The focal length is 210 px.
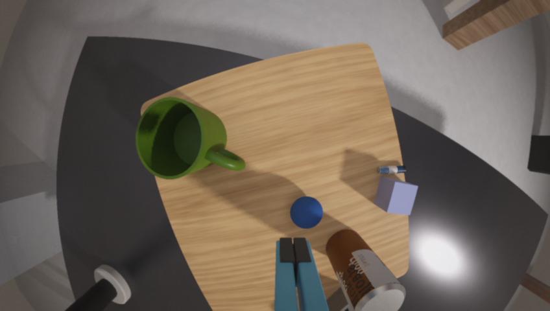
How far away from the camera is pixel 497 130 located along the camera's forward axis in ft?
2.812

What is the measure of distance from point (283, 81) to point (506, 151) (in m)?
1.874

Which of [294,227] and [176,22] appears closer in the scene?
[294,227]

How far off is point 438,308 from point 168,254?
1.921ft

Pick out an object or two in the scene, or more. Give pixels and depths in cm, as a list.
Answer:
- can [363, 274]: 15.9 cm
- battery [391, 170]: 24.7 cm
- ball [306, 212]: 22.2 cm
- block [395, 195]: 22.0 cm
- mug [181, 139]: 25.2 cm

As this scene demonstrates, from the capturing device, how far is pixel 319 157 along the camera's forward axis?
0.841ft

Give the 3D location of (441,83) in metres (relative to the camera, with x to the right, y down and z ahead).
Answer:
(0.930, -0.401, 0.845)

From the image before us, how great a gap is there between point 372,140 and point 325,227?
0.132 metres

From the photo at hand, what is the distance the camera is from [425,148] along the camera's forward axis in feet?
0.837

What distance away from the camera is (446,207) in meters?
0.262

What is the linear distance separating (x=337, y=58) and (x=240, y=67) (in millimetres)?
129

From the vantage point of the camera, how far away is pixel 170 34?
838 mm

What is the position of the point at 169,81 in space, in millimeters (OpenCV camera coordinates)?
(-147, -103, 251)

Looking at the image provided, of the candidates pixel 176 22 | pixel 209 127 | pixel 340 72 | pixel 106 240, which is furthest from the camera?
pixel 176 22

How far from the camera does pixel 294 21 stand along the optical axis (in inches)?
32.81

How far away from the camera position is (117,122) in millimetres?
255

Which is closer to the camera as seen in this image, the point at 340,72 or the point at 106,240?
the point at 340,72

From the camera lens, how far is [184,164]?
24.5 centimetres
